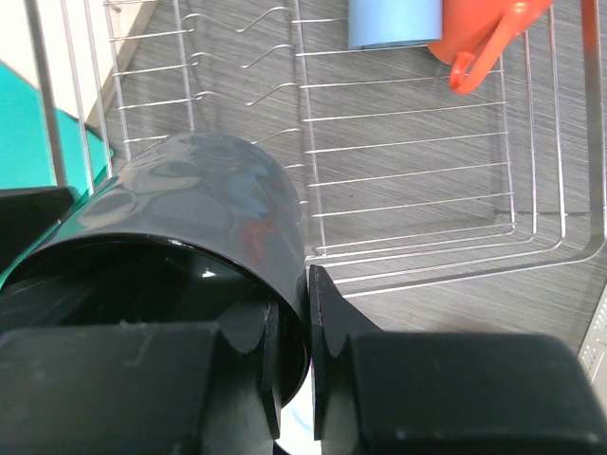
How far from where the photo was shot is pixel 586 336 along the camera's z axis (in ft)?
1.31

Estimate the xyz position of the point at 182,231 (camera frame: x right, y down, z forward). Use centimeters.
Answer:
(-3.1, 0.1, 9.3)

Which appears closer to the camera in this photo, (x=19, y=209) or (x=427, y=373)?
(x=427, y=373)

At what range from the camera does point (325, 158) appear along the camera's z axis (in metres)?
0.38

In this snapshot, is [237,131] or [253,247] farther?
[237,131]

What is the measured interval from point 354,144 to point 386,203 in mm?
69

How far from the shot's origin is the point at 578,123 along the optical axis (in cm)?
38.4

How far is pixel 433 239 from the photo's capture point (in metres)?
0.39

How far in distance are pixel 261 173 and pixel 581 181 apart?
1.307ft

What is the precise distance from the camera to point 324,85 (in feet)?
1.22

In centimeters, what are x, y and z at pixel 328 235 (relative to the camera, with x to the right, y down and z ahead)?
(2.4, 0.9, 38.6)

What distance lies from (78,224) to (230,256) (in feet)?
0.14

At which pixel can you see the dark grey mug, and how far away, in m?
(189,190), 0.111 m

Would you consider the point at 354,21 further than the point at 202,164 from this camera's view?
Yes

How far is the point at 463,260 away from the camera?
0.39 m

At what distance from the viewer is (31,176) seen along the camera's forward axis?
36.3 centimetres

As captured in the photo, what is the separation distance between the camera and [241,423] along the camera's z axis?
58mm

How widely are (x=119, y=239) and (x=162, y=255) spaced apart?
0.07m
